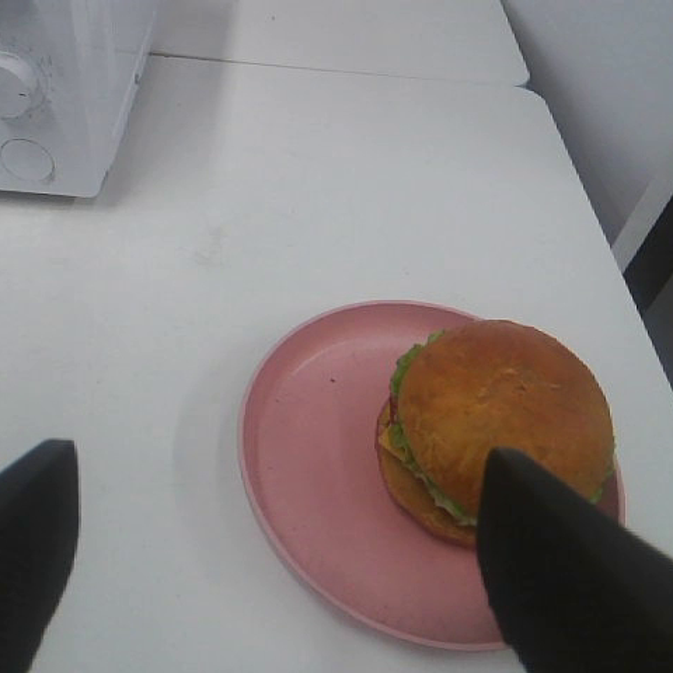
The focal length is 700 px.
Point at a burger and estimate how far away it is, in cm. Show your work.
Pixel: (498, 418)
Endpoints: (380, 466), (601, 386)
Size in the image = √((601 − 380)² + (466 − 386)²) = 235 px
Physical size ≈ 11.2 cm
Distance from the camera = focal length × physical size / size in the image = 700 × 11.2 / 235 = 33.4 cm
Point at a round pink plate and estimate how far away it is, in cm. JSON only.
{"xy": [316, 422], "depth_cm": 40.4}
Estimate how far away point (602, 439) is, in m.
0.310
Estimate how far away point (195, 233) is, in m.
0.519
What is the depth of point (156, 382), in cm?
42.4
